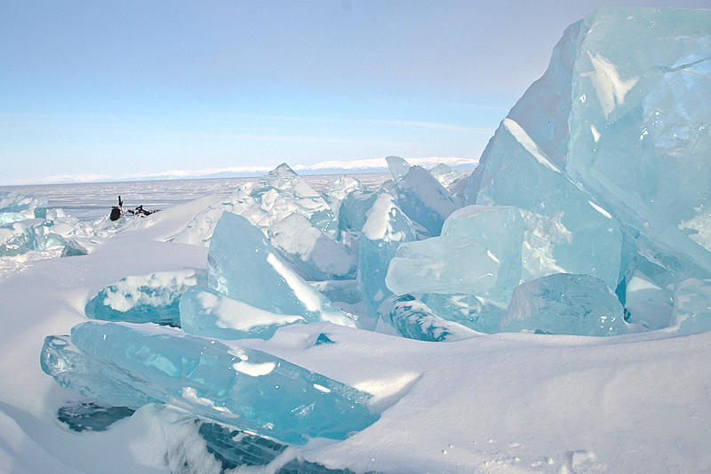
What depth would a depth sensor at the camera report for the large turquoise ice block @ (x=205, y=380)? [metres]
2.13
